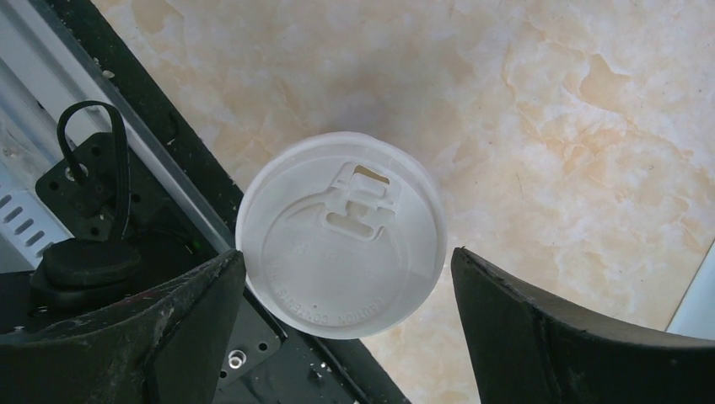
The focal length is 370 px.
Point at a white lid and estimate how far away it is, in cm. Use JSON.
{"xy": [341, 235], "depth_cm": 14.7}
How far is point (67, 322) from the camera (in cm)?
7.7
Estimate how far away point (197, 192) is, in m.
0.269
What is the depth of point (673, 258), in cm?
26.6
